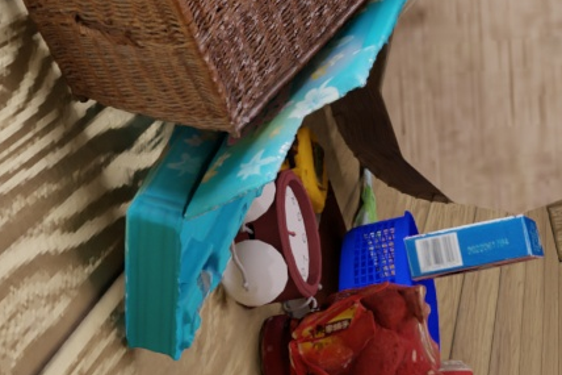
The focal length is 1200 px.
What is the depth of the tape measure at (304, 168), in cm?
89.2
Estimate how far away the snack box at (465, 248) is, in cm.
91.1
